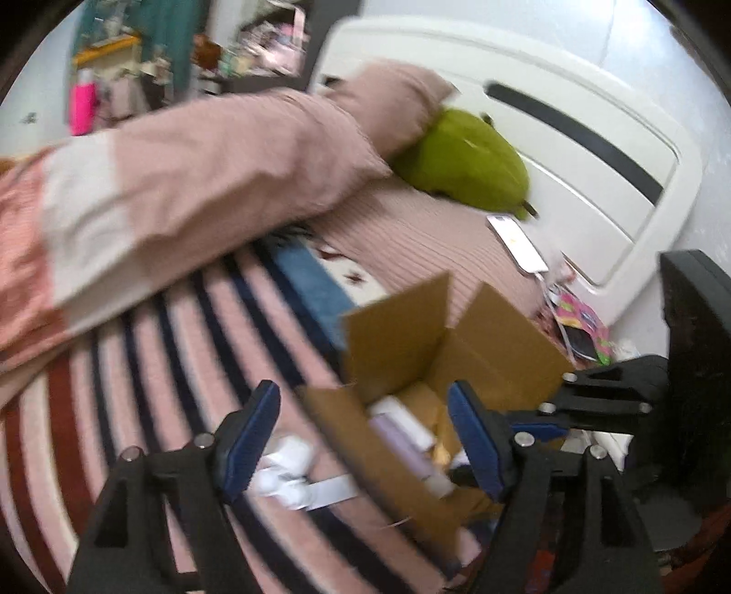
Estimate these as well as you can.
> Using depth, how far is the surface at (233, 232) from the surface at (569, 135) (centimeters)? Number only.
75.2
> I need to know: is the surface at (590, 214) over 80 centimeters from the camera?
No
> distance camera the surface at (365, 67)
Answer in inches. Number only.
16.1
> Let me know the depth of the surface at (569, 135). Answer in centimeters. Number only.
43.5
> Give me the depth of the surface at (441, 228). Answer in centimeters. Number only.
49.4
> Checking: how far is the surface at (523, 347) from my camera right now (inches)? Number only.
9.4
